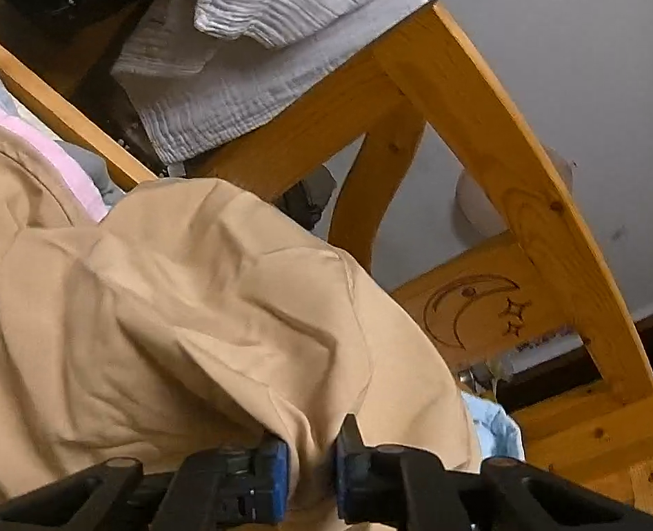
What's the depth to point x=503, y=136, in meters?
Roughly 0.312 m.
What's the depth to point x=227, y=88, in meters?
Close to 0.710 m.
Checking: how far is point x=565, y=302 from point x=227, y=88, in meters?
Somewhere around 0.548 m.
